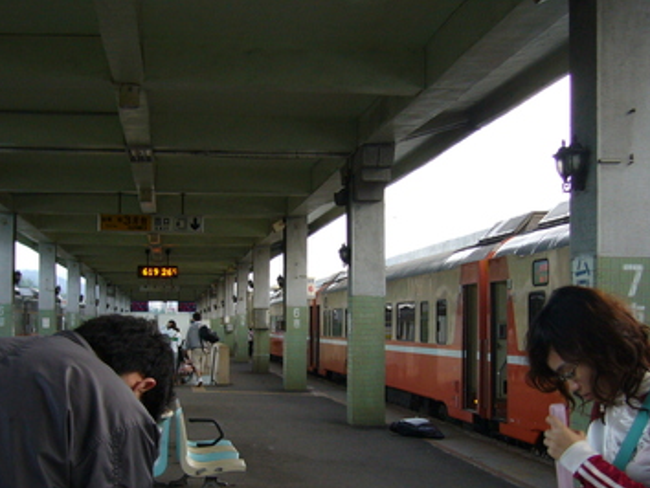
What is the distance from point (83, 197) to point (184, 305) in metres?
51.6

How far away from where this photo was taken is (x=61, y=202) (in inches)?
839

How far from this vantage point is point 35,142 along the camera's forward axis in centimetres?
1410

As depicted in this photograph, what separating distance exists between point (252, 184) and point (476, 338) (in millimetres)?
7129

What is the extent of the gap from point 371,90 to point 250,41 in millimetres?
1606

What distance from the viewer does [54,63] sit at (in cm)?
1023

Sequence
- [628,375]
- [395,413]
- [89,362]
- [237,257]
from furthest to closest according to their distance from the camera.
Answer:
1. [237,257]
2. [395,413]
3. [628,375]
4. [89,362]

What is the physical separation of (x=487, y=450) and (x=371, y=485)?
3270 mm

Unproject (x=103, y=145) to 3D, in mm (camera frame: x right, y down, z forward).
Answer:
(-3701, -1632, 14168)

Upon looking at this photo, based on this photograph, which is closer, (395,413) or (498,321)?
(498,321)

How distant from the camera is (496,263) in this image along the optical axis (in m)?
11.9

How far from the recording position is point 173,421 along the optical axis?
303 inches

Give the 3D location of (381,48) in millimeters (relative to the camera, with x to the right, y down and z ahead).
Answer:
(696, -2420, 10602)

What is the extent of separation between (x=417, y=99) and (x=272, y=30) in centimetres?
215

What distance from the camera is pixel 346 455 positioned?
10.6 meters

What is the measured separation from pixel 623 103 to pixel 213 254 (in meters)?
28.6

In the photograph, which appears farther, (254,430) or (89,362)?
(254,430)

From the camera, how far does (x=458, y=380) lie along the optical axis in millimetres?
13353

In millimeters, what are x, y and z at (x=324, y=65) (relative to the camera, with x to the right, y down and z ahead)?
(-11, -2225, 10638)

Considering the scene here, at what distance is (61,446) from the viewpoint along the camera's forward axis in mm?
1629

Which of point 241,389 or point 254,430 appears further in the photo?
point 241,389

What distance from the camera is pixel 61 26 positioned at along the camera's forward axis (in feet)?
32.4

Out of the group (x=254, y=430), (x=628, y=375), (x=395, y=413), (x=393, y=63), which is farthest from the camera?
(x=395, y=413)
